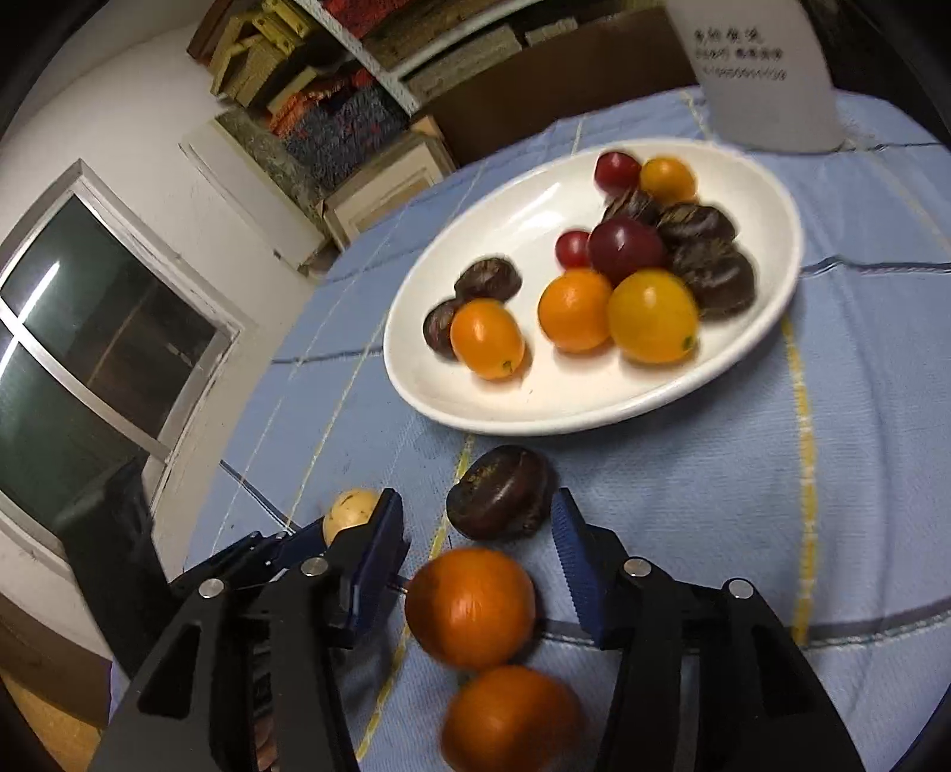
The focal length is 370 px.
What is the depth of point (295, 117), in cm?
100.9
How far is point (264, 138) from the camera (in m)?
1.051
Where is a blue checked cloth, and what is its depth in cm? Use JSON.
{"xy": [701, 483], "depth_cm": 11.4}
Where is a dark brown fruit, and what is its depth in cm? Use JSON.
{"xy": [500, 499], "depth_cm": 12.8}
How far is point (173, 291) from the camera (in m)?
0.967
